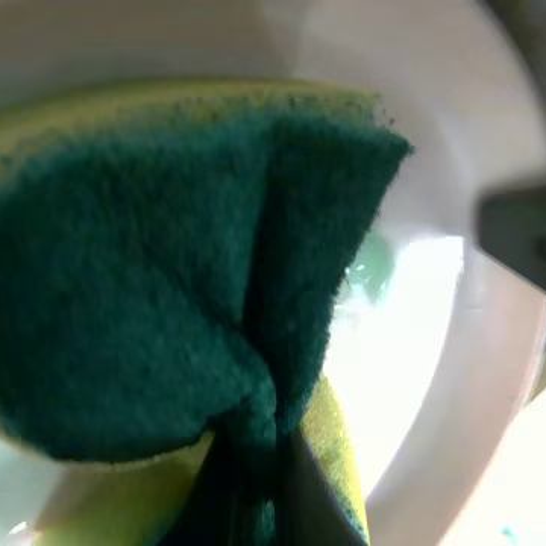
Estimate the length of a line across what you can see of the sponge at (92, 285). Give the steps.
Physical span ≈ 7.4 cm
Edges: (34, 450), (164, 82)
Span in the image = √((164 − 34)² + (450 − 82)²) = 390 px
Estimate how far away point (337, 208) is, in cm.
8.9
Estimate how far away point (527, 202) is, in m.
0.114
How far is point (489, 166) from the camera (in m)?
0.124
